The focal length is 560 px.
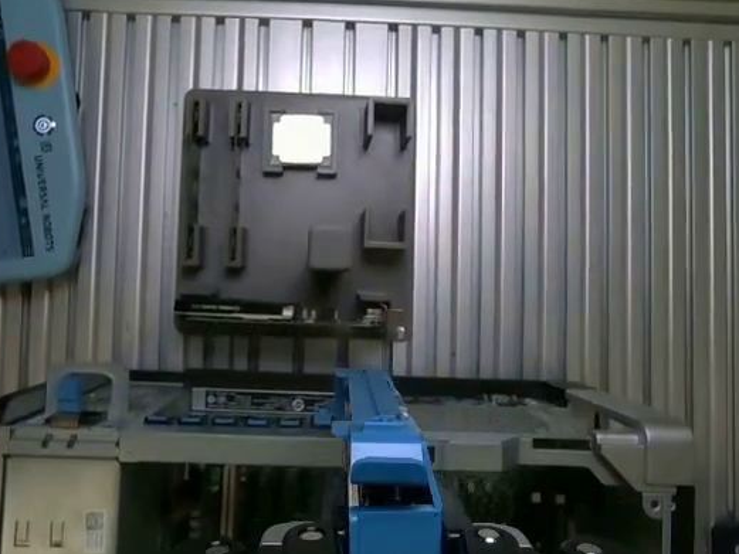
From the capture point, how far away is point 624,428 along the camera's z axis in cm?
35.9

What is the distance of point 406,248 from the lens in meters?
0.46

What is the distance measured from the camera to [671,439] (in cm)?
34.3

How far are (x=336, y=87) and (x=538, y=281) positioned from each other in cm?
25.4

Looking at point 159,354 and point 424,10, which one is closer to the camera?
point 159,354

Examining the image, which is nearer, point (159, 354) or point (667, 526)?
point (667, 526)

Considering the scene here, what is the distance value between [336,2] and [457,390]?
0.37 metres

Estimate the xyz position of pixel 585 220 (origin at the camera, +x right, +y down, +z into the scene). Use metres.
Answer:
(0.198, -0.052, 0.523)

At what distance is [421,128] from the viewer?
1.675ft

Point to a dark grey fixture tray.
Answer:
(299, 218)

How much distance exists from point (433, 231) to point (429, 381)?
13.3cm

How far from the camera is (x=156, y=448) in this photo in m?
0.31

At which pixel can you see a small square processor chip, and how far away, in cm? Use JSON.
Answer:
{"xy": [301, 139], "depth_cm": 47.8}

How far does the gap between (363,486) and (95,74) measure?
0.50 meters

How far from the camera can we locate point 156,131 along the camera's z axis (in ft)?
1.60

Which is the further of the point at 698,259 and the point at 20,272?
the point at 698,259

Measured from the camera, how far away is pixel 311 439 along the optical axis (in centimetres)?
32.1

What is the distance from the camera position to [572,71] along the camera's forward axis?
52.7cm

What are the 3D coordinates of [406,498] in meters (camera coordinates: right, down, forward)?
(0.007, 0.045, 0.114)
